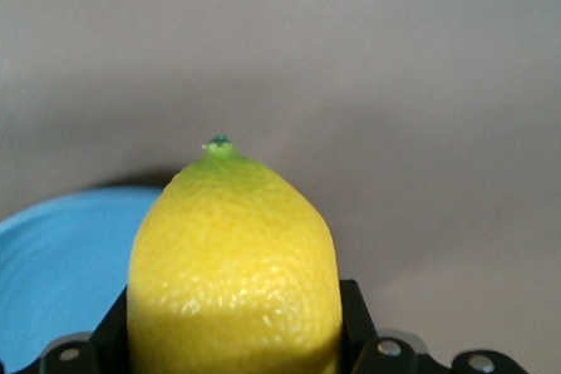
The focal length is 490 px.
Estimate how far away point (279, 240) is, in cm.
11.9
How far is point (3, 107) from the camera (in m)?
0.211
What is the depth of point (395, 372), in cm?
10.3
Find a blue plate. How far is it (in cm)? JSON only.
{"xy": [42, 276], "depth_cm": 21.0}
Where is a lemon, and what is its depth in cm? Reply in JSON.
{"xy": [235, 308], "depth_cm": 10.9}
